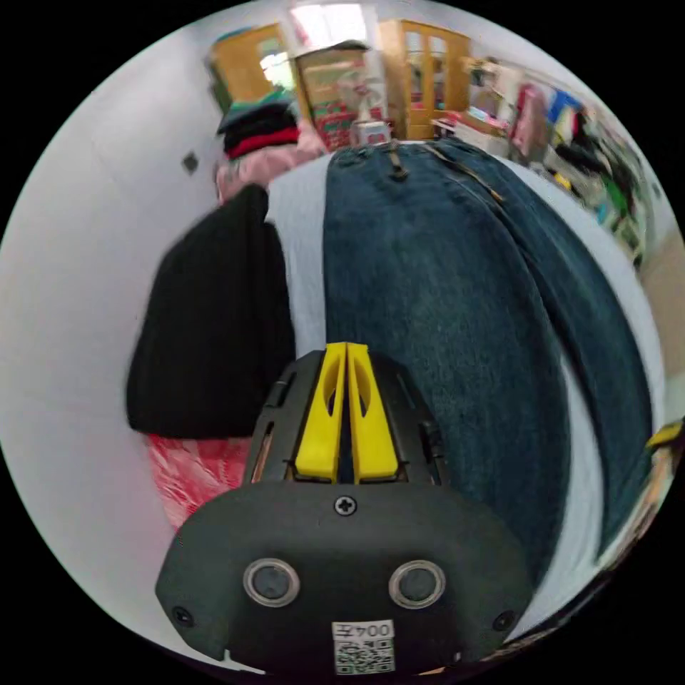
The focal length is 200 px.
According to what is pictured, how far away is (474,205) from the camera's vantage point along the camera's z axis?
283 millimetres

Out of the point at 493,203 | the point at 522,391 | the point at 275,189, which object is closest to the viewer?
the point at 522,391

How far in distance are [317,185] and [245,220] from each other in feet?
0.862

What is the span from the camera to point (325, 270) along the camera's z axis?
310mm

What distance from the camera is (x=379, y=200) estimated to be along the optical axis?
0.336 meters

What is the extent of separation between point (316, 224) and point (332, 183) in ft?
0.550

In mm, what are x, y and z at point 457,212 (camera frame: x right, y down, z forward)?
(210, -258, 290)

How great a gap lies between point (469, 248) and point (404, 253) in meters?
0.112

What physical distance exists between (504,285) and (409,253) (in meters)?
0.158

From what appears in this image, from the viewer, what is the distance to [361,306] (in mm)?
281

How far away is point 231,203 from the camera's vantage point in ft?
0.838

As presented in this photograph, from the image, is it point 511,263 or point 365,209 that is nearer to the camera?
point 511,263

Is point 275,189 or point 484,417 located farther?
point 275,189

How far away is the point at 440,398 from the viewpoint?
0.230 meters

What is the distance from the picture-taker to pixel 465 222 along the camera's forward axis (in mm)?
280

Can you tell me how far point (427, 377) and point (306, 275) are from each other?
243mm

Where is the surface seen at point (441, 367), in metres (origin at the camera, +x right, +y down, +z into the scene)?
(0.122, 0.022, 0.238)

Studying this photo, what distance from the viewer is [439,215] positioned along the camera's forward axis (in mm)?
296

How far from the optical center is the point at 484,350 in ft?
0.752

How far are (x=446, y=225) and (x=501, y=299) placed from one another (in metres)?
0.160

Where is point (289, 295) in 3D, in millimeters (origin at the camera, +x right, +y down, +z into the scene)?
(-90, -88, 308)

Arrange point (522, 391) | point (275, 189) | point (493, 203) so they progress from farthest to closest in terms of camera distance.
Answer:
point (275, 189) → point (493, 203) → point (522, 391)

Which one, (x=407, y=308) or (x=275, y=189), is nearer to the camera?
(x=407, y=308)
